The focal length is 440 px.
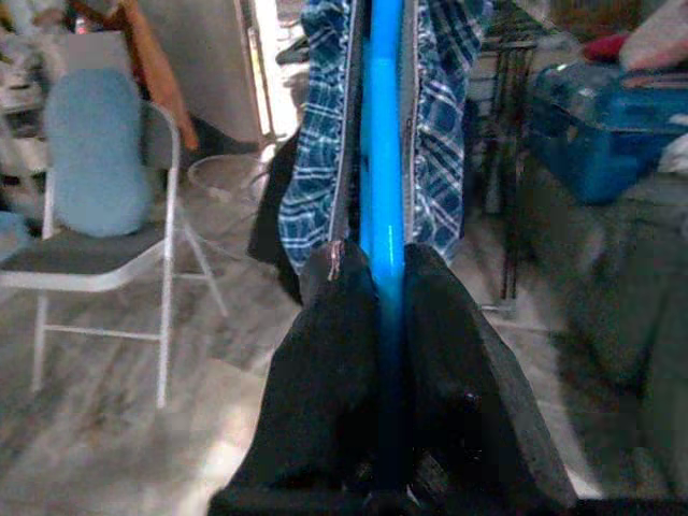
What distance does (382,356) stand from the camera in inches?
3.03

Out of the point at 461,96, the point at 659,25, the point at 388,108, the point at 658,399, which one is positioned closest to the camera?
the point at 388,108

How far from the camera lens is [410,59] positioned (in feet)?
0.427

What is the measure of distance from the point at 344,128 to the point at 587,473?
973mm

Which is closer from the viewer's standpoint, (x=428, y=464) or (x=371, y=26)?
(x=428, y=464)

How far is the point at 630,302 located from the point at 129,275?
1.065 metres

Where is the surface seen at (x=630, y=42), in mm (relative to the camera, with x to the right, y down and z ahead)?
(701, -517, 1065)

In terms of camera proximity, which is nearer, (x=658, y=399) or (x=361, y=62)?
(x=361, y=62)

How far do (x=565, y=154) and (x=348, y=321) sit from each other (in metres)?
1.172

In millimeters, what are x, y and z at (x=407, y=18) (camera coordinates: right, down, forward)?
(18, -68, 126)

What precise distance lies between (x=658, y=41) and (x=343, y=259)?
1.262m

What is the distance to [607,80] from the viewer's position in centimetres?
95.8

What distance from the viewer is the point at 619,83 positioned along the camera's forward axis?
916mm

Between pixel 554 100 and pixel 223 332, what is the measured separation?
112.0 centimetres

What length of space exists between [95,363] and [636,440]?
4.415 feet

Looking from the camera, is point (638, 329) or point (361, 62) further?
point (638, 329)

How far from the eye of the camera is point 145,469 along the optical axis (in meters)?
0.928

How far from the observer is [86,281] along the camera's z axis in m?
0.918

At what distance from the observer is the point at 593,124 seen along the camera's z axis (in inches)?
36.70

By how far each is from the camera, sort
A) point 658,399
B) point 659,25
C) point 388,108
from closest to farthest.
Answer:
point 388,108 < point 658,399 < point 659,25

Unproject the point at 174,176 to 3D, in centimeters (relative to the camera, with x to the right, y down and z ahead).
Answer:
(-42.3, -19.1, 108.5)

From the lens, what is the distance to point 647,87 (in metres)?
0.891

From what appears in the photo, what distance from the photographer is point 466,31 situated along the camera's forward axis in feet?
0.528
